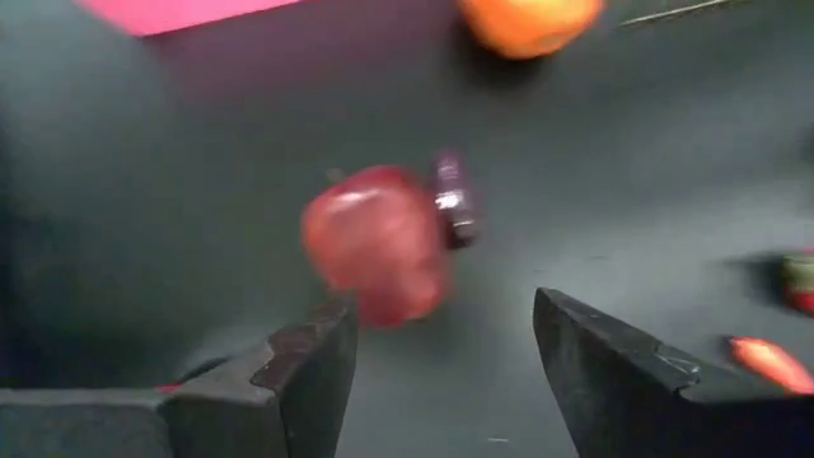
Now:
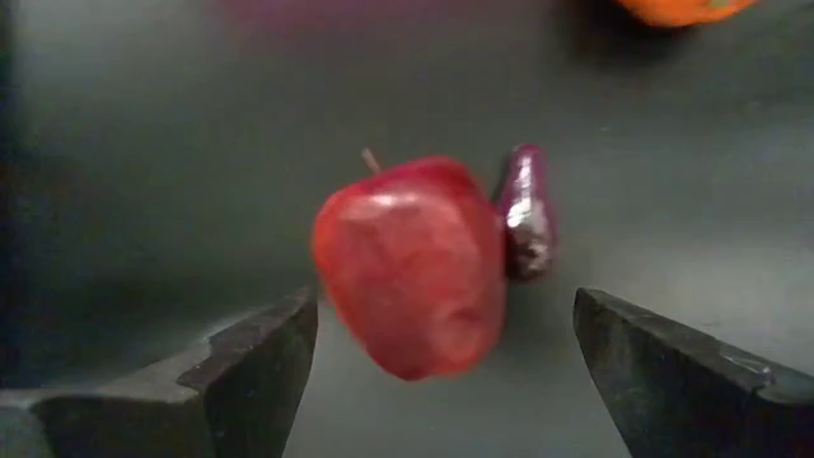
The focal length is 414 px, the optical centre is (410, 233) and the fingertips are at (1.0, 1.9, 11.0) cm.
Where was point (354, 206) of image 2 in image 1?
[335, 202]
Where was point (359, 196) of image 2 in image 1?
[336, 195]
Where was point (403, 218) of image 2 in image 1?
[371, 205]
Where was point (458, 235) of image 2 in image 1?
[410, 213]
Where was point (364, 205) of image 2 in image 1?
[342, 200]
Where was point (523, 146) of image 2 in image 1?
[442, 153]
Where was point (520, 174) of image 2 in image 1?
[446, 171]
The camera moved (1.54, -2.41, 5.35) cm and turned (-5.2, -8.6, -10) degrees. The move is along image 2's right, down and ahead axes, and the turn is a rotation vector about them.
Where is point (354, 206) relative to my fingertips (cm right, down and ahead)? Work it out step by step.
Same point in image 1: (335, 202)
Lens distortion: small
With the camera's turn undone = (335, 202) rotated by (5.2, 8.6, 10) degrees = (407, 158)
Parallax in x = 407 - 354 = 53 px
Pixels from centre = 407 - 410 = -3 px
Depth = (focal length * move right - pixels from centre * move ahead) / parallax = (414 * 1.54 - (-3) * 5.35) / 53 = (637.56 - (-16.05)) / 53 = 653.61 / 53 = 12.3 cm
Right of the camera = (x - centre x) * depth / focal length = (354 - 410) * 12.3 / 414 = -1.7 cm
Down from the camera = (y - centre y) * depth / focal length = (206 - 233) * 12.3 / 414 = -0.8 cm
Offset = (right, down, depth) - fingertips = (-1.7, -0.8, 12.3) - (1.0, 1.9, 11.0) = (-2.7, -2.7, 1.3) cm
Between the fingers? no
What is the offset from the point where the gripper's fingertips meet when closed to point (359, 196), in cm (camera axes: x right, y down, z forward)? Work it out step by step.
Same point in image 1: (336, 195)
Lens distortion: small
With the camera's turn undone = (336, 195) rotated by (5.2, 8.6, 10) degrees = (409, 151)
Parallax in x = 409 - 359 = 50 px
Pixels from centre = 409 - 410 = -1 px
Depth = (focal length * move right - pixels from centre * move ahead) / parallax = (414 * 1.54 - (-1) * 5.35) / 50 = (637.56 - (-5.35)) / 50 = 642.91 / 50 = 12.9 cm
Right of the camera = (x - centre x) * depth / focal length = (359 - 410) * 12.9 / 414 = -1.6 cm
Down from the camera = (y - centre y) * depth / focal length = (196 - 233) * 12.9 / 414 = -1.2 cm
Offset = (right, down, depth) - fingertips = (-1.6, -1.2, 12.9) - (1.0, 1.9, 11.0) = (-2.6, -3.1, 1.9) cm
Between the fingers? no
